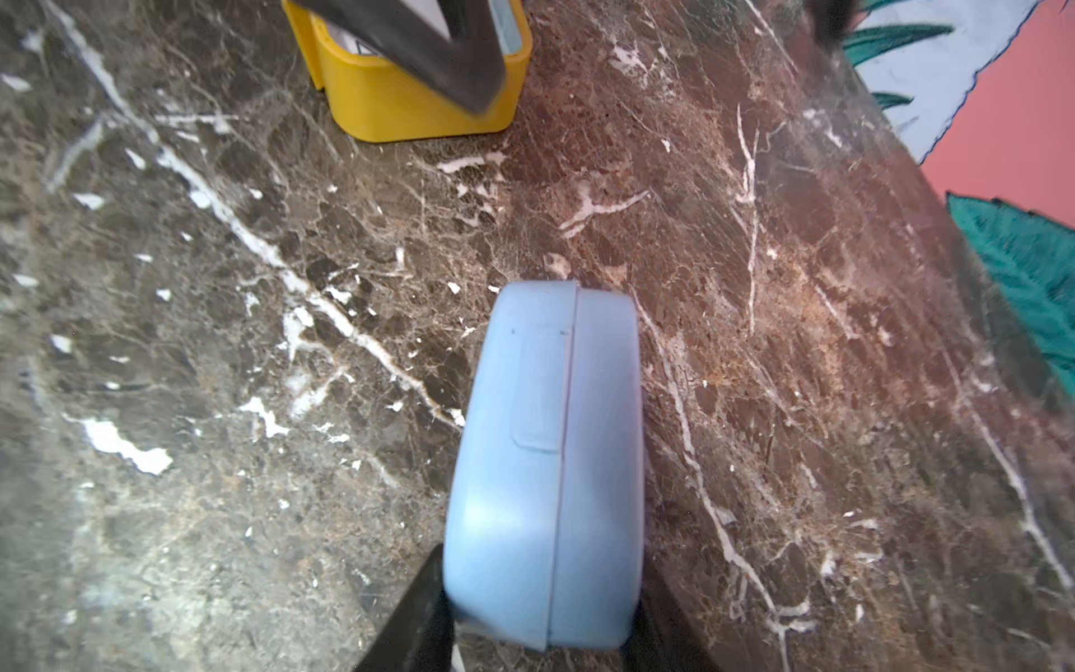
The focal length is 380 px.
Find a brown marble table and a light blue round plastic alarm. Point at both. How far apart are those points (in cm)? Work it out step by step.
Brown marble table: at (232, 292), depth ≈ 15.8 cm
Light blue round plastic alarm: at (548, 466), depth ≈ 7.5 cm
Difference in the image plane ≈ 13.7 cm
Depth difference = 15.8 - 7.5 = 8.3 cm
Distance = √(difference in the image plane² + depth difference²) = √(13.7² + 8.3²) = 16.0 cm
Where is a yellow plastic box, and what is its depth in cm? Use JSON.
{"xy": [420, 110], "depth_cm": 18.1}
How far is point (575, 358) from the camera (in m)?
0.088
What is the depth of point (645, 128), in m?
0.251
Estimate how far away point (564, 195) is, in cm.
22.0
